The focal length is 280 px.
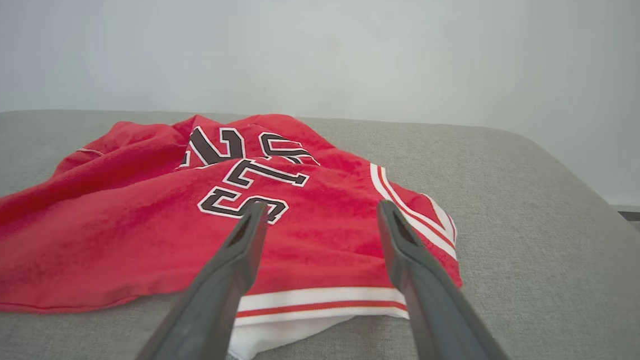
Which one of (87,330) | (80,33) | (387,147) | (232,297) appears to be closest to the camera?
(232,297)

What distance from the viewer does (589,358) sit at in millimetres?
158

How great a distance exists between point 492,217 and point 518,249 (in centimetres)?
4.0

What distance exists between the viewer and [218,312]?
6.6cm

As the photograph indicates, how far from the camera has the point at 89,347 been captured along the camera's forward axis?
17.0 cm

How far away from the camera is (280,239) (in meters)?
0.195

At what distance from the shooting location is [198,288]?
71 mm

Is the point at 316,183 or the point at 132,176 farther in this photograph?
the point at 132,176

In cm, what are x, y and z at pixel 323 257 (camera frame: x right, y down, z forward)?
(0.2, 5.2, 18.0)

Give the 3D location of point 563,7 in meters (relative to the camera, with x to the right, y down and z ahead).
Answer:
(0.466, -0.333, 0.504)

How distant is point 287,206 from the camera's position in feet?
0.728

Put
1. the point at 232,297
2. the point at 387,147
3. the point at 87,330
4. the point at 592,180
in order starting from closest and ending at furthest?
the point at 232,297 → the point at 87,330 → the point at 387,147 → the point at 592,180

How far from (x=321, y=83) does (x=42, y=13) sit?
0.605 metres

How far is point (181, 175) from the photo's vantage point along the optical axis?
9.35 inches

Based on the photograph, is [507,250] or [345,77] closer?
[507,250]

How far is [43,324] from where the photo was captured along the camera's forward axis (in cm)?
17.9

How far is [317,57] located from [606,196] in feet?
2.866

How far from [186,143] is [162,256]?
0.141 m

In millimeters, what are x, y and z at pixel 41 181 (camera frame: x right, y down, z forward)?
(-297, 1, 290)

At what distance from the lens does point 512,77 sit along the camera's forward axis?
1.893 feet

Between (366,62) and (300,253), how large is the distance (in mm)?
515

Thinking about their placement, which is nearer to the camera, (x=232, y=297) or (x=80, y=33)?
(x=232, y=297)

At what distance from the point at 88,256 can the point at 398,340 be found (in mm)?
235
